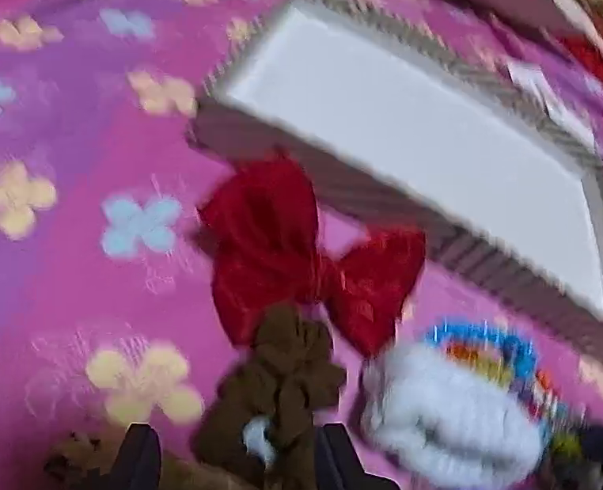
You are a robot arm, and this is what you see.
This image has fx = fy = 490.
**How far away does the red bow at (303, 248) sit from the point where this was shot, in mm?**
I'd estimate 211 mm.

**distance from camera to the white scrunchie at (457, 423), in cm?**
It's roughly 17.9 cm from the lens.

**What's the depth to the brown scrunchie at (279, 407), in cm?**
I'd estimate 17.4 cm.

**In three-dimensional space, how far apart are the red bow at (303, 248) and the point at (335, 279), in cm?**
They're about 2.0 cm apart.

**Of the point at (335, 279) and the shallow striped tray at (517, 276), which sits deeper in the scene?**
The shallow striped tray at (517, 276), I'd say.

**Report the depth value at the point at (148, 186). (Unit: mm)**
Roughly 233 mm.

